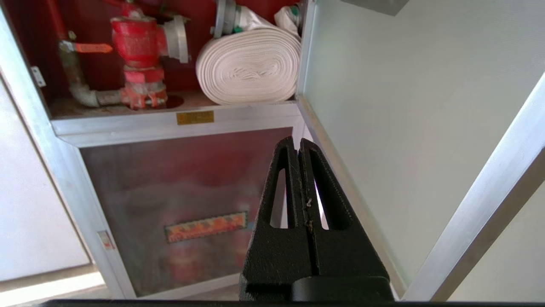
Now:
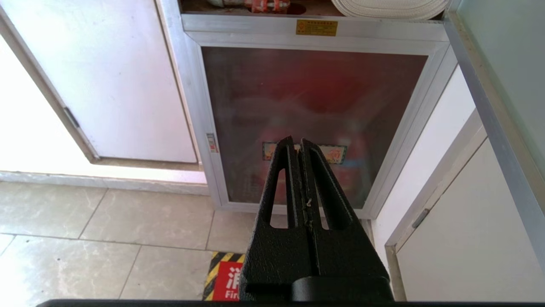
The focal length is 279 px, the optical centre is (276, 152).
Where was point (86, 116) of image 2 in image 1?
out of view
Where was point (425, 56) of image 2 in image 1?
[291, 127]
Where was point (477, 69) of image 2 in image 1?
[322, 143]
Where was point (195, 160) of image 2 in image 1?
[87, 261]
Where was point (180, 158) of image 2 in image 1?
[67, 263]
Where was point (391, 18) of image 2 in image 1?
[256, 102]
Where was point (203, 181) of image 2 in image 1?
[100, 282]
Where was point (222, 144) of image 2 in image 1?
[119, 239]
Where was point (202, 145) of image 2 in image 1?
[94, 243]
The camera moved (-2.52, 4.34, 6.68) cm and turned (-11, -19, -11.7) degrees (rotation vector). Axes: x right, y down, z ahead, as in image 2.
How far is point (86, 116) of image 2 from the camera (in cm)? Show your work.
Match in image 1: out of view, so can't triangulate
Estimated depth ~ 117.0 cm
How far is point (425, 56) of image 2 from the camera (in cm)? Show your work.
Match in image 1: (291, 127)
Lens distortion: small
Corrected for the turn = (291, 127) rotated by (11, 19, 11.7) degrees = (403, 81)
Shift in y = 81 - 56 = 25 px
Pixels from centre = 81 - 152 = -71 px
Depth = (focal length * move down - pixels from centre * move ahead) / shift = (279 * 4.34 - (-71) * 6.68) / 25 = (1210.86 - (-474.28)) / 25 = 1685.14 / 25 = 67.4 cm
